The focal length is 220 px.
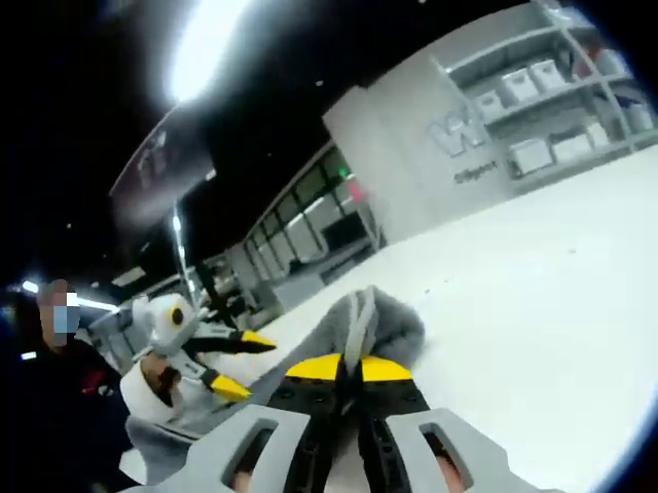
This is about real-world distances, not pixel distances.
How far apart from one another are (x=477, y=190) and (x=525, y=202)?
1859mm

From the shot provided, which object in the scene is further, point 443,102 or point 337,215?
point 337,215

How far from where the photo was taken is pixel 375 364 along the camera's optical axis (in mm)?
93

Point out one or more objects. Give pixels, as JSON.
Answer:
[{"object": "grey towel", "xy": [375, 318]}]

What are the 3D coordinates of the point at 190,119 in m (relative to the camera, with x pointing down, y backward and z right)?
(-0.393, -0.422, -0.442)

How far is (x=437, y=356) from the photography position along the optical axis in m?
0.172

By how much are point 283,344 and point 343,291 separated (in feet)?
0.819

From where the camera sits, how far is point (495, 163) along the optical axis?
174.6cm

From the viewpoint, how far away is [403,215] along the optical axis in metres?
2.542

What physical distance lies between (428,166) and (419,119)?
0.582 m

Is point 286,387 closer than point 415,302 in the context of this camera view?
Yes

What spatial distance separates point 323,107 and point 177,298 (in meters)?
3.164

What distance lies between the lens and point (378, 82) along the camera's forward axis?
2083mm

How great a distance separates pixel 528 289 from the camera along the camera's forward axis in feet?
0.562

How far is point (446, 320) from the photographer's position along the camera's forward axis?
220mm

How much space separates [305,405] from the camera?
6.0 centimetres

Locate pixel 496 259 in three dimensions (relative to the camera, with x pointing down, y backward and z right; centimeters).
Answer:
(0.7, -28.8, 24.4)

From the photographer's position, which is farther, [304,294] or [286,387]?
[304,294]
